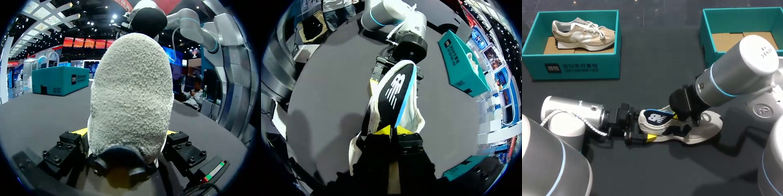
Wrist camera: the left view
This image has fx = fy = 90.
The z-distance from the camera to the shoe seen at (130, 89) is 51 millimetres.
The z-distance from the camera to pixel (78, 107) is 235 millimetres.
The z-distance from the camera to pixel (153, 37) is 157 millimetres.
